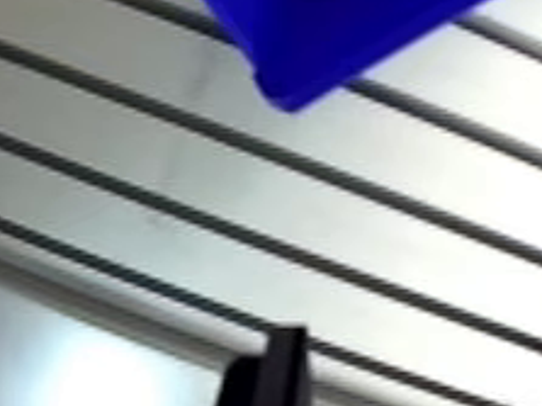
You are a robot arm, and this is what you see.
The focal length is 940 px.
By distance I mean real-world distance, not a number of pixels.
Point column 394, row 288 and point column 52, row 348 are 7.8 in apart.
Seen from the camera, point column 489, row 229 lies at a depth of 18.6 in.
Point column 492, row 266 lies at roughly 18.7 in from the camera.
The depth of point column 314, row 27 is 15.9 in.
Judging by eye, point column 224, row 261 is 19.6 in from the camera.
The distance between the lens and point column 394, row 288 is 19.6 in.
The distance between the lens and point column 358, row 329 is 19.8 in.
